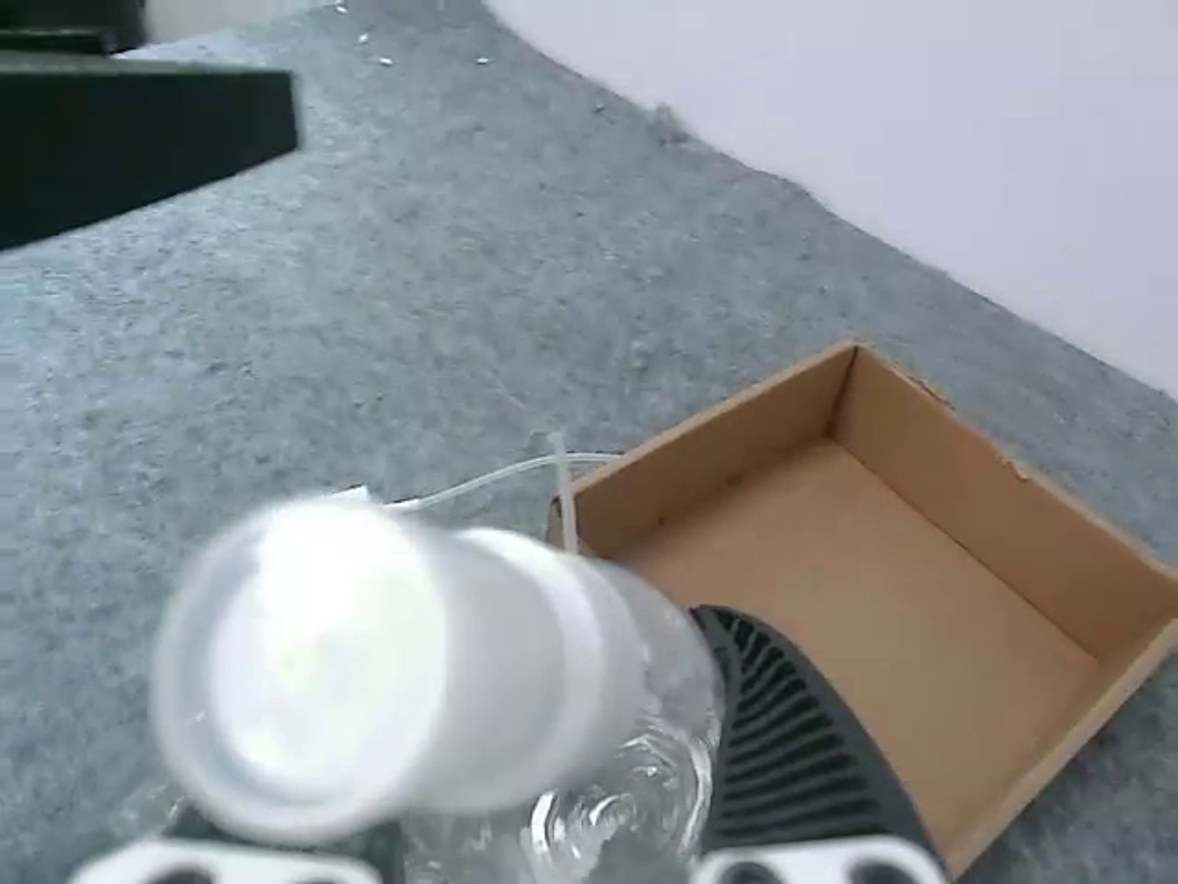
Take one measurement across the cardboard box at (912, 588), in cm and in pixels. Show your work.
Physical size ≈ 15.6 cm
Edges: (711, 409), (1085, 742)
Size in pixels = √((1085 - 711)² + (742 - 409)²) = 501 px
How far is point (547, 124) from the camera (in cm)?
54.4
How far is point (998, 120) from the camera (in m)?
0.420
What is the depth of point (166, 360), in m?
0.369
